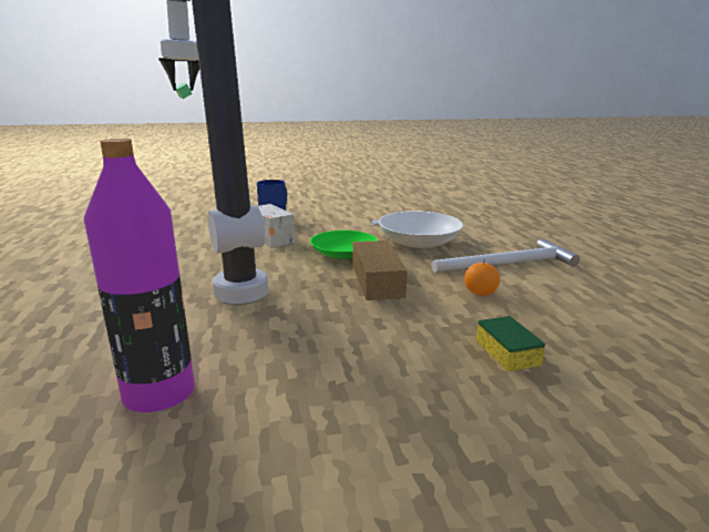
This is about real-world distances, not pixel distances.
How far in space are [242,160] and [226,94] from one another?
103 millimetres

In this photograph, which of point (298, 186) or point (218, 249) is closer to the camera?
point (218, 249)

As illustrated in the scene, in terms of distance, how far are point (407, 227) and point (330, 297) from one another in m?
0.42

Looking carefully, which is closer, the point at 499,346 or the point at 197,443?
the point at 197,443

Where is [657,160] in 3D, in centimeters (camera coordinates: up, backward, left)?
(50.2, -230.0, -143.8)

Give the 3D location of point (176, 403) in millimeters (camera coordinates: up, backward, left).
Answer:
(-168, -591, 217)

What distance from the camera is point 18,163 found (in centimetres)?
212.5

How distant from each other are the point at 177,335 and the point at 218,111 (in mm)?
374

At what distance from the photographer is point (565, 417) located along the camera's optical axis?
57.4cm

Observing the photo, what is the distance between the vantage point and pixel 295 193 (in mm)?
1628

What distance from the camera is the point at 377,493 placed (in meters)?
0.47

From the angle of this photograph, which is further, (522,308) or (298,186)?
(298,186)

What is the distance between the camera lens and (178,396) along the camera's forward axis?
23.27 inches

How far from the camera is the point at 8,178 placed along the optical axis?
1.82 metres

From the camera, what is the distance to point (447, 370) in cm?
66.2

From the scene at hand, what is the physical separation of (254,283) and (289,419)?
1.090 feet

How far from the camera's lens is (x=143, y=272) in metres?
0.52

